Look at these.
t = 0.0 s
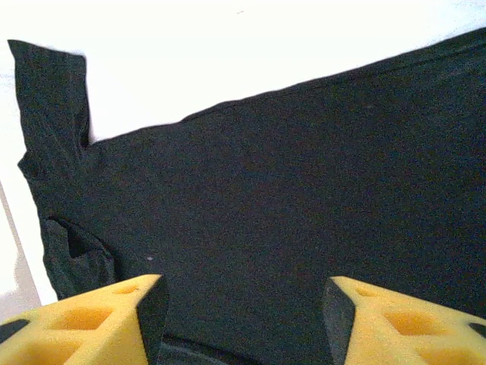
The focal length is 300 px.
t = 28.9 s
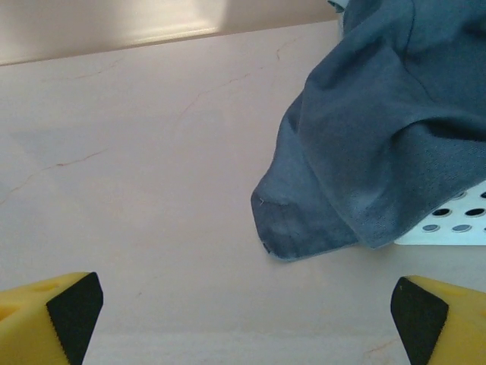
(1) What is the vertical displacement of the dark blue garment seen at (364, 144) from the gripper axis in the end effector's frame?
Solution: up by 1.1 inches
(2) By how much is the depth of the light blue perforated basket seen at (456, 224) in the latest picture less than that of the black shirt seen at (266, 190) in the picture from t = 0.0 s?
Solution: 3.6 inches
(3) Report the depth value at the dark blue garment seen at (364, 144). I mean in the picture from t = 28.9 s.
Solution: 5.2 inches
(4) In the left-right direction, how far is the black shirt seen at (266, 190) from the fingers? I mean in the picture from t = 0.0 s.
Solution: right by 0.7 inches
